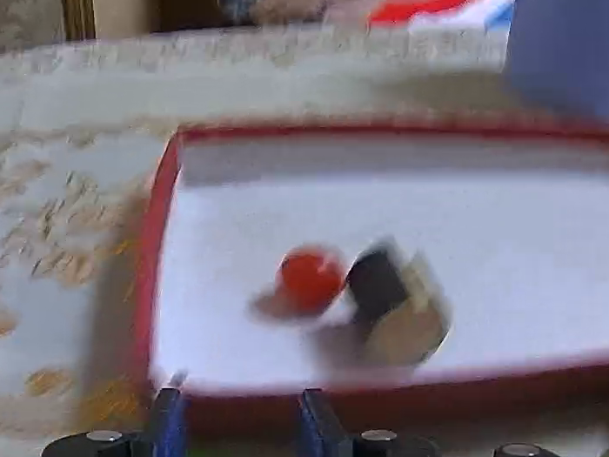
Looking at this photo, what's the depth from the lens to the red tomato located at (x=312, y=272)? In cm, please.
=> About 26.6 cm
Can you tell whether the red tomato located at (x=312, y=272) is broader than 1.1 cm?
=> Yes
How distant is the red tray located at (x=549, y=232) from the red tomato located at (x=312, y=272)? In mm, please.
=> About 151 mm
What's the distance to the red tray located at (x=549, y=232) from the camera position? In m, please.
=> About 0.326 m
